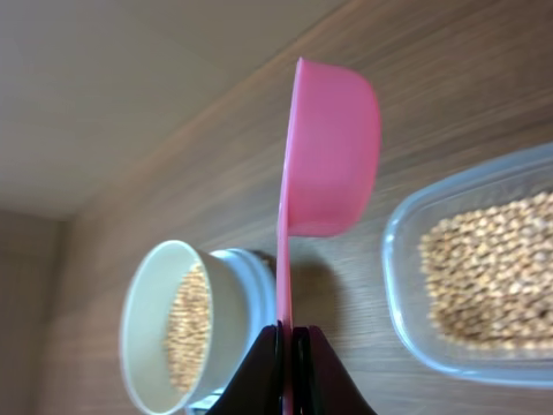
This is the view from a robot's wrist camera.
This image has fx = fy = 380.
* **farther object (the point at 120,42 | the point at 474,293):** point at 120,42
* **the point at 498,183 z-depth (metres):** 0.217
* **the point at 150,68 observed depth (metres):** 0.531
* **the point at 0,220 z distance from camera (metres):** 0.964
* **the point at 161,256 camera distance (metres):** 0.424
